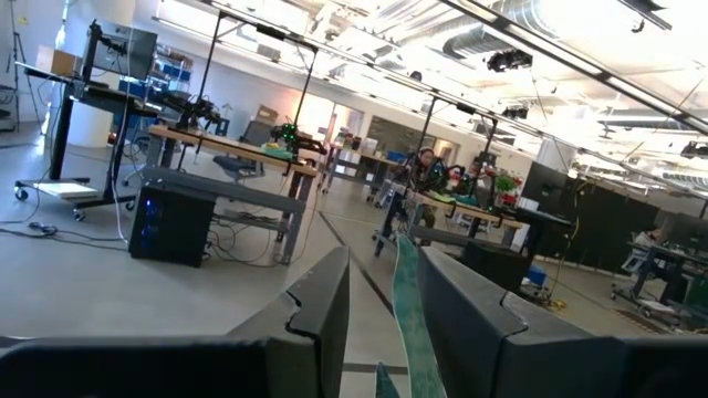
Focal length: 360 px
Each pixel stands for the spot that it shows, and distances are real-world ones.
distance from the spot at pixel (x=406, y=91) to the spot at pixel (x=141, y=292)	4.39m
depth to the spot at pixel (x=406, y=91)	5.32m
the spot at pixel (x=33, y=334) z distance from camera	1.53m
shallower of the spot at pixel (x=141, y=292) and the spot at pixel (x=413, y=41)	The spot at pixel (x=141, y=292)
